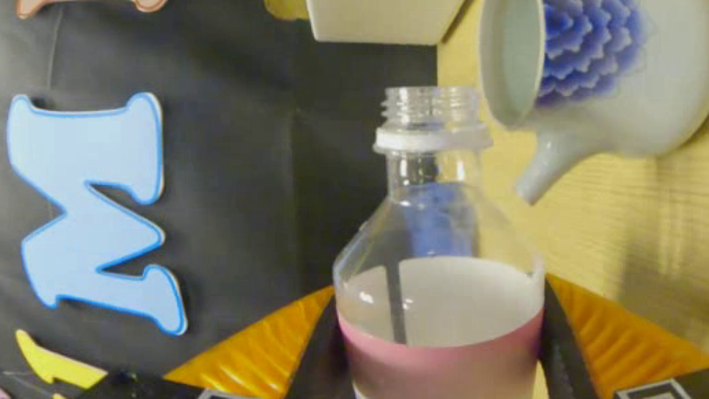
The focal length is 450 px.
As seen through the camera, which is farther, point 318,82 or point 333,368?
point 318,82

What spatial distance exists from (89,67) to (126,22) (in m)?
0.096

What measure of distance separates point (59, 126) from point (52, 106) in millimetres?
40

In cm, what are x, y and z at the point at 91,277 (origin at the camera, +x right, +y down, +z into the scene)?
(-40.7, 16.4, 58.8)

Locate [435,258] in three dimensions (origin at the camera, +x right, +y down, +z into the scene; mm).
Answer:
(20, 18, 112)

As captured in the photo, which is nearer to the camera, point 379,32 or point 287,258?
point 379,32

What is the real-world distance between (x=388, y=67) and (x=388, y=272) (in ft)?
1.635

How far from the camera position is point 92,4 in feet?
1.773

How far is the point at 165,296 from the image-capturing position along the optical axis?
23.22 inches

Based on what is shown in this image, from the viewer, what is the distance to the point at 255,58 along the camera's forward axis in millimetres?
554

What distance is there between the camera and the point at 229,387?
9.7 cm

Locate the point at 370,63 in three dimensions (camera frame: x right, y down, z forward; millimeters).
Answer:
(19, -204, 558)

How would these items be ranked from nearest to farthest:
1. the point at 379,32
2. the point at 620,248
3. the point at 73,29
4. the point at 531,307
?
the point at 531,307
the point at 620,248
the point at 379,32
the point at 73,29

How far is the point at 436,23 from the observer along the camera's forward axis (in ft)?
1.412

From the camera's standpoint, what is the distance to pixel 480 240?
11.3 cm

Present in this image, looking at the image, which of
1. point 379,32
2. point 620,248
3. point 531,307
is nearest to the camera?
point 531,307

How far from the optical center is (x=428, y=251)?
11.3cm

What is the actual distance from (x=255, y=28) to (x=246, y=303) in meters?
0.431

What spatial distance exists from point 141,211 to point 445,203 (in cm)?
56.2

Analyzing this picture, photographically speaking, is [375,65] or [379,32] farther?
[375,65]

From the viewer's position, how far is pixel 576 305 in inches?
4.70

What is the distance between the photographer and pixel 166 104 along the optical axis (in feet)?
1.831

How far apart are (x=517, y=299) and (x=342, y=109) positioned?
0.488 m
